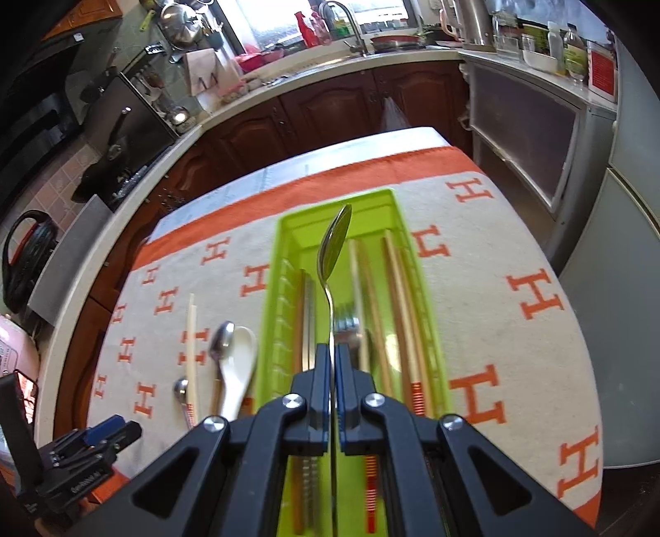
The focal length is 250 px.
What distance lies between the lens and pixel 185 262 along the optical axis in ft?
1.167

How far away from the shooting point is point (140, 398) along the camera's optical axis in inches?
9.18

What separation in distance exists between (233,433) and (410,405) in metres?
0.126

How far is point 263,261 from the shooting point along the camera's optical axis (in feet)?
0.956

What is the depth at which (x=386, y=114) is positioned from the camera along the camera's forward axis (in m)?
0.793

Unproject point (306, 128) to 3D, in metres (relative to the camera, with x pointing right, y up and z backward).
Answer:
(-0.097, 0.623, -0.868)

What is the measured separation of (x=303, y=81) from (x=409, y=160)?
2.354 ft

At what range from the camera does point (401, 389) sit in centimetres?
16.4

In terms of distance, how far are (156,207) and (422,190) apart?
2.387ft

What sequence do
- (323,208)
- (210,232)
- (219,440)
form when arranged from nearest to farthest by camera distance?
1. (219,440)
2. (323,208)
3. (210,232)

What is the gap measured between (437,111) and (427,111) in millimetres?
40

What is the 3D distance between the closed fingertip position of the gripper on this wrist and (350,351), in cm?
5.0

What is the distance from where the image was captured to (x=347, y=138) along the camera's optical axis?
90.2 centimetres

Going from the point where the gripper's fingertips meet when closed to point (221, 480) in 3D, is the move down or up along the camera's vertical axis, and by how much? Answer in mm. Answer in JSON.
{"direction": "down", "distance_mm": 21}

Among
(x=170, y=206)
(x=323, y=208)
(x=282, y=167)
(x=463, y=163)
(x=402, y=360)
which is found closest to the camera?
(x=402, y=360)

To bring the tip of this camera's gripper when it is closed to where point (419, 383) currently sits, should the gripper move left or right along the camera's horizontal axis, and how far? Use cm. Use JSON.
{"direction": "right", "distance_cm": 6.0}

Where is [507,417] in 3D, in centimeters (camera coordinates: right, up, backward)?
(12.3, -9.2, -12.6)

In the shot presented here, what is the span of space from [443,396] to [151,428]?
304mm

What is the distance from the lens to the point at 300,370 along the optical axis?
7.56 inches

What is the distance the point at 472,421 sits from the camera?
13.5 cm

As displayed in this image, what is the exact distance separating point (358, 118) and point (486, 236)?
866mm

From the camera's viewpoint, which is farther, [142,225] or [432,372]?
[142,225]

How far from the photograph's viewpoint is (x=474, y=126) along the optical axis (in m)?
0.718

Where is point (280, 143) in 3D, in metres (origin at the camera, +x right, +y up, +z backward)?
(-0.210, 0.586, -0.914)

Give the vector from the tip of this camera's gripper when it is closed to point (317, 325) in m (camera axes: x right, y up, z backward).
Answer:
(-0.013, 0.002, -0.087)

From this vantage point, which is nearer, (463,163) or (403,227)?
(403,227)

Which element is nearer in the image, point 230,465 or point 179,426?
point 230,465
